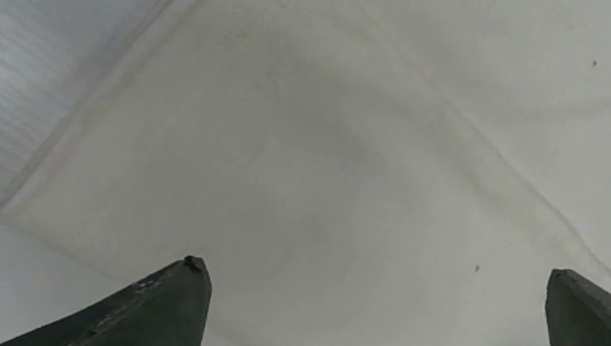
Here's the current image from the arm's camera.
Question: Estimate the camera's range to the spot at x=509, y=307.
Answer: about 26.7 centimeters

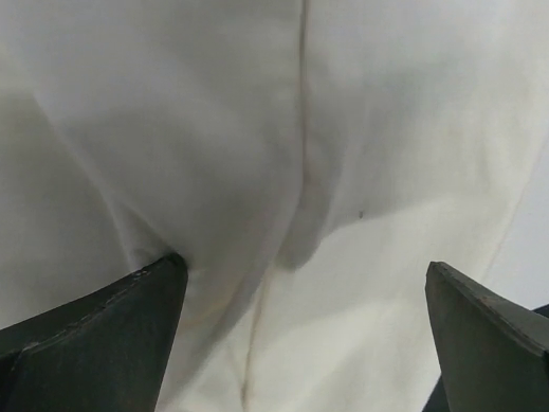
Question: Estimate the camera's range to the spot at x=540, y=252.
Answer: about 23.3 centimeters

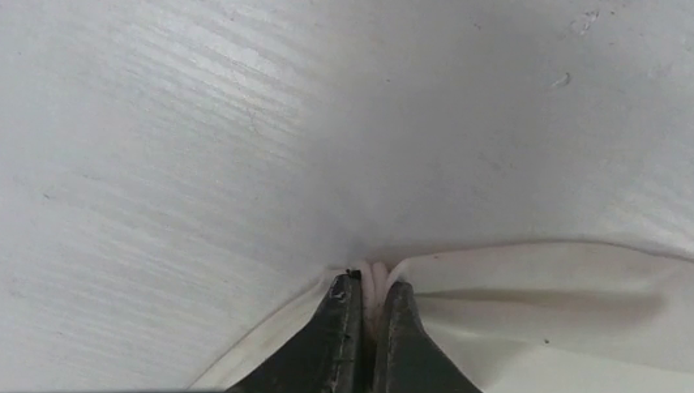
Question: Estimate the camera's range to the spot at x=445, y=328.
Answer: about 15.5 centimeters

